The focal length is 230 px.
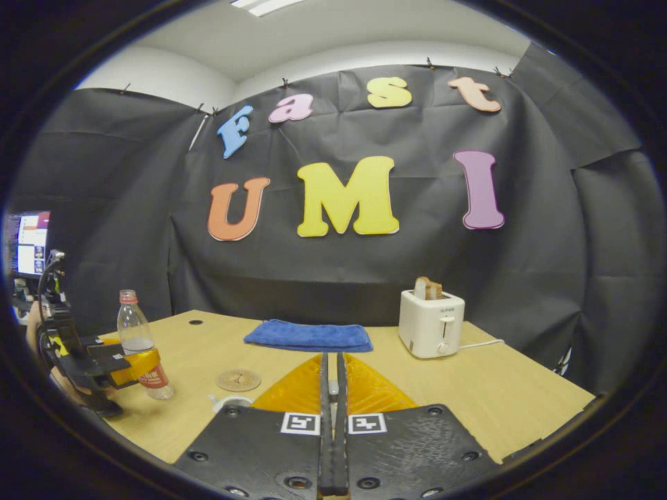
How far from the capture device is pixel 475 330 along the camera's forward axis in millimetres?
596

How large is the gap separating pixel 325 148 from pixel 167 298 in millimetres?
976

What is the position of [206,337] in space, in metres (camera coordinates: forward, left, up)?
(0.603, 0.411, -0.311)

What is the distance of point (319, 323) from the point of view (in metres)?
0.802

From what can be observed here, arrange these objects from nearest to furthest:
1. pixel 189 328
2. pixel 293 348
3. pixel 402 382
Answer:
pixel 402 382 < pixel 293 348 < pixel 189 328

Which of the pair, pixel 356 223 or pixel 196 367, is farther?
pixel 356 223

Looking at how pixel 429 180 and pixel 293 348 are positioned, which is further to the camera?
pixel 429 180

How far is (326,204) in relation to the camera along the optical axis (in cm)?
79.0

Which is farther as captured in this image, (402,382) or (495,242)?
(495,242)

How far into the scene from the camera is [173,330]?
0.626m

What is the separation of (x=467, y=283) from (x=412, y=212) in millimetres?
315

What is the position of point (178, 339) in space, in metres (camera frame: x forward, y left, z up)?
(0.553, 0.497, -0.309)

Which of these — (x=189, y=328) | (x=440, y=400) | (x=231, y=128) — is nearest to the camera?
(x=440, y=400)

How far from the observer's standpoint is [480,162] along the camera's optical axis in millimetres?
599

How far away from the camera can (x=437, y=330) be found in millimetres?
448

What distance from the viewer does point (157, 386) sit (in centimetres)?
22.9

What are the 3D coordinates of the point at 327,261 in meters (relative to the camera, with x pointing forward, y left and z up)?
(0.779, 0.019, -0.042)

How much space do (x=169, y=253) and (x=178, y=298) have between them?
0.251 m

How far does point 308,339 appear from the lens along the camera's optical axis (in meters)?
0.609

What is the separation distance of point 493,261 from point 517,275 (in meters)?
0.106

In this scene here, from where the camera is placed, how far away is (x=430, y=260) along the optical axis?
678 millimetres

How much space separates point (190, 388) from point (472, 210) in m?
0.901

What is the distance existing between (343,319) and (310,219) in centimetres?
42.0
